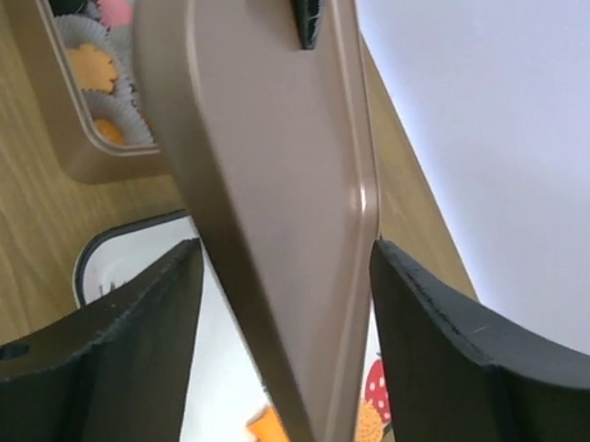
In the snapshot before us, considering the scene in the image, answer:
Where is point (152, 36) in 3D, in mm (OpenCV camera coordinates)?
(-31, -40, 111)

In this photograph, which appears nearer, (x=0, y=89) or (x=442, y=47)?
(x=0, y=89)

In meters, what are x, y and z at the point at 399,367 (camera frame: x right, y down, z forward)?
(0.024, 0.034, 0.116)

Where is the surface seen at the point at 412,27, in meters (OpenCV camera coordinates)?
(0.166, -0.272, 0.728)

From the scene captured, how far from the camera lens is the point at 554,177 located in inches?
25.45

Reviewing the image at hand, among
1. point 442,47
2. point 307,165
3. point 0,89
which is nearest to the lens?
point 307,165

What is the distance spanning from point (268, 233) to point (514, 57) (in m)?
0.599

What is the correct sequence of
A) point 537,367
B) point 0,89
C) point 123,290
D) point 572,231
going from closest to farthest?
point 537,367 < point 123,290 < point 0,89 < point 572,231

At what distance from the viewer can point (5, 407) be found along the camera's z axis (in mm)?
50

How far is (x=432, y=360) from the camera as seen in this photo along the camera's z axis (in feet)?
0.298

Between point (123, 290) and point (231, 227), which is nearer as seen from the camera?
point (123, 290)

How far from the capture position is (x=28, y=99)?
0.371 m

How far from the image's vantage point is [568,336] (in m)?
0.667

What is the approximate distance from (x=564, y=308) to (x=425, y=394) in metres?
0.665

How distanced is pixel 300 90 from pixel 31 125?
0.248m

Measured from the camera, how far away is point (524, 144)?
0.661m

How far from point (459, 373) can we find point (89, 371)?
0.055 meters

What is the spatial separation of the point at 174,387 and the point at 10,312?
0.240 meters

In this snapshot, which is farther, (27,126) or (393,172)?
(393,172)

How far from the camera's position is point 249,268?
13.9 cm

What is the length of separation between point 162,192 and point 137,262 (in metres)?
0.072

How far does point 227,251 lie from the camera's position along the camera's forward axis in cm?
13.6

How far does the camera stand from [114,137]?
0.389m
